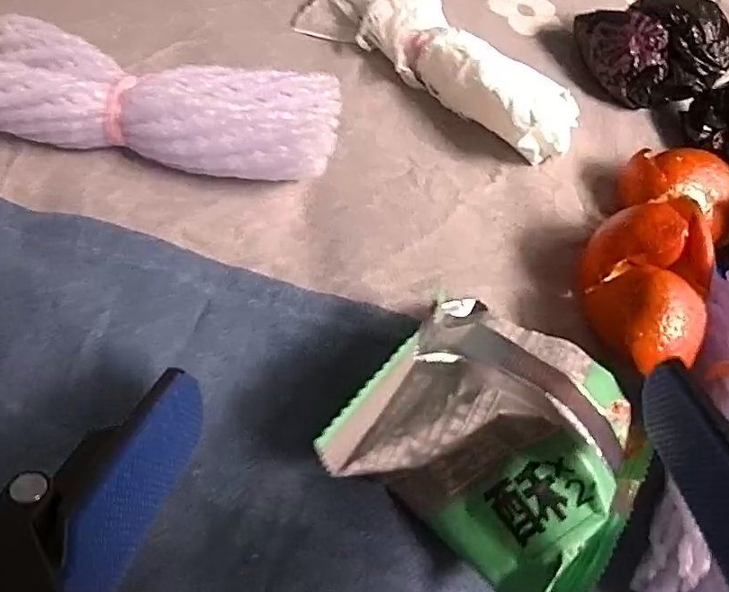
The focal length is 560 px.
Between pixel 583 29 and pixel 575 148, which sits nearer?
pixel 575 148

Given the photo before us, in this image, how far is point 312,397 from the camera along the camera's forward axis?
15.3 cm

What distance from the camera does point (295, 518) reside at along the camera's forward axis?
13.5cm

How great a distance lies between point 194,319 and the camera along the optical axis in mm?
160

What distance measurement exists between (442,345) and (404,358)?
0.034 ft

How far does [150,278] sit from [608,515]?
0.477 feet

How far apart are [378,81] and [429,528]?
0.185 m

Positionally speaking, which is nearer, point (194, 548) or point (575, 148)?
point (194, 548)

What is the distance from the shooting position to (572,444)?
120mm

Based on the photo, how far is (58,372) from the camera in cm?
14.4

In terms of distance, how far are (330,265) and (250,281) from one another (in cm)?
2.7

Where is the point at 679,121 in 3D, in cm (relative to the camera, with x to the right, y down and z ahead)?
(17.3, -9.2, 25.7)

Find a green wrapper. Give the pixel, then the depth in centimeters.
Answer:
(512,494), 12.3 centimeters

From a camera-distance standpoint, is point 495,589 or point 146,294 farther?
point 146,294

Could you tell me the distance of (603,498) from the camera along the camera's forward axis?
11.8 cm

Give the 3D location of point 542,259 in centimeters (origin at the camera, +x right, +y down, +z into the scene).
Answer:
(6.4, -1.2, 19.4)

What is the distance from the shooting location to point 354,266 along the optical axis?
7.12 inches

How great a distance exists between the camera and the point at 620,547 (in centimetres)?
13.9
